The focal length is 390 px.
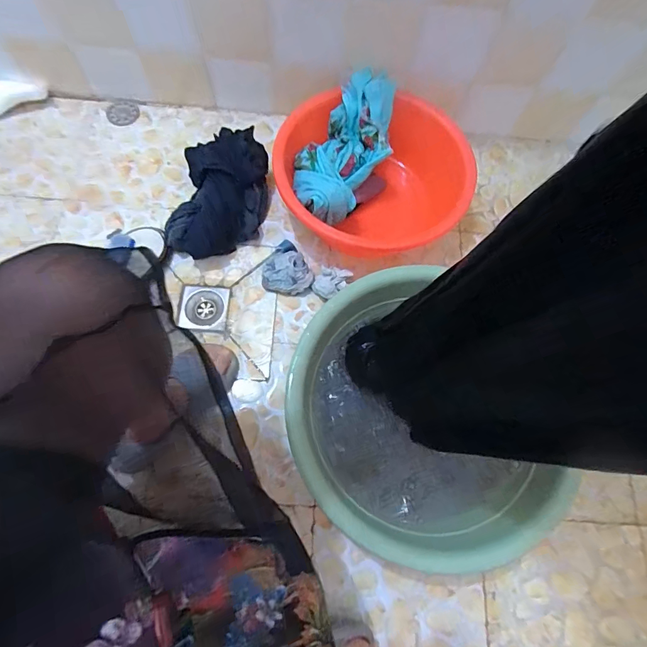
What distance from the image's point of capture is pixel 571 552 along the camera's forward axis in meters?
0.651

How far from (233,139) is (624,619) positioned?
1100mm

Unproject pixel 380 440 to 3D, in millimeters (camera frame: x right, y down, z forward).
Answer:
(95, 193, 637)

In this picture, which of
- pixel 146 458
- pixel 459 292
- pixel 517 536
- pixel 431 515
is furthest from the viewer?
pixel 431 515

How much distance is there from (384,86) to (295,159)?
23.7 centimetres

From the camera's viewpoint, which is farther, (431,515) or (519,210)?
(431,515)

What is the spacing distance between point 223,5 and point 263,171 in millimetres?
300

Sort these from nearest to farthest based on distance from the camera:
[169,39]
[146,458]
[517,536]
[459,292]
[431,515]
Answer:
[146,458] < [459,292] < [517,536] < [431,515] < [169,39]

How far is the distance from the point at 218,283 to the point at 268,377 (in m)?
0.226

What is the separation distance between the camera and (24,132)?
822mm

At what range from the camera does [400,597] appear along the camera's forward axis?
0.631 meters

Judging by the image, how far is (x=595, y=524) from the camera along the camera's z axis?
2.202ft

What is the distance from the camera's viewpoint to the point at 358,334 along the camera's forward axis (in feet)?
2.246

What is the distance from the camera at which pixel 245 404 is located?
725mm

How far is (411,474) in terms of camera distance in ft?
2.075

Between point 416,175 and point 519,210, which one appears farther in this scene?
point 416,175

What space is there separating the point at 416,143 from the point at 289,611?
2.792 ft

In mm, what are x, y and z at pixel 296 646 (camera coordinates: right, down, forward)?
(-24, 286, 341)

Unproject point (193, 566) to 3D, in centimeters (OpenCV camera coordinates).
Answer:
(-13.1, 24.5, 38.8)

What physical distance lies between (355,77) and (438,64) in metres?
0.190

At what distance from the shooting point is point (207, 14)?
2.450ft

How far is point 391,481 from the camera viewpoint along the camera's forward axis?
2.034ft

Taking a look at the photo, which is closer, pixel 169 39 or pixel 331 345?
pixel 331 345
